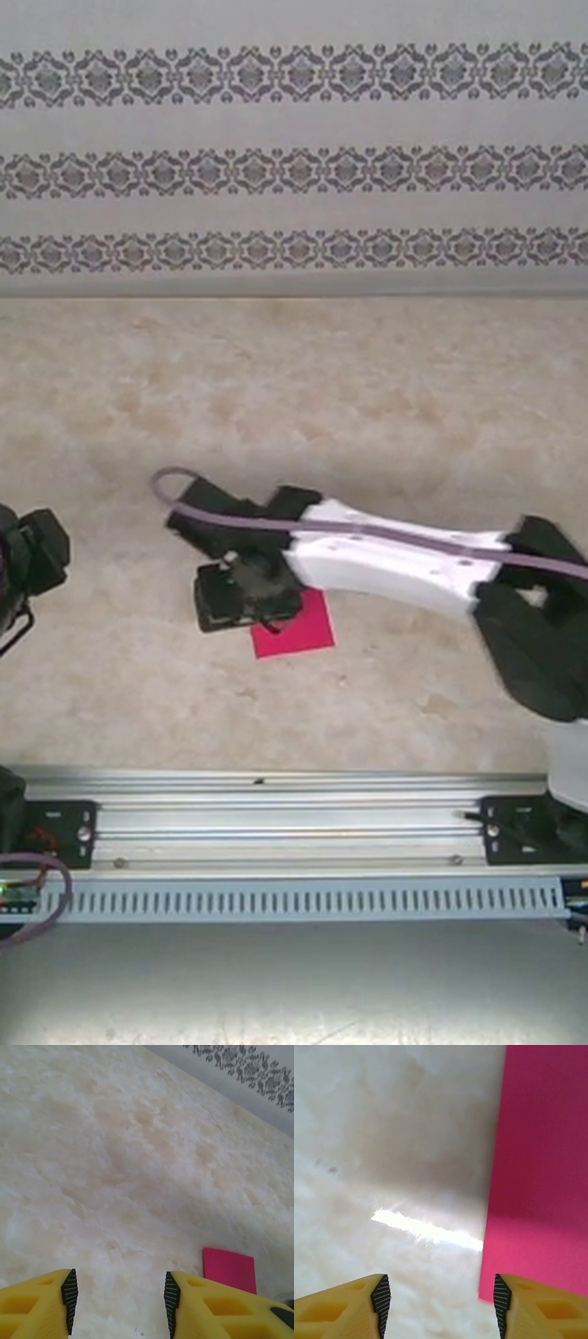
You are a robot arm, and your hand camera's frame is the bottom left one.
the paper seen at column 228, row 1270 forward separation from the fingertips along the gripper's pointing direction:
210 mm.
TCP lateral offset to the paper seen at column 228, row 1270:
164 mm to the right.
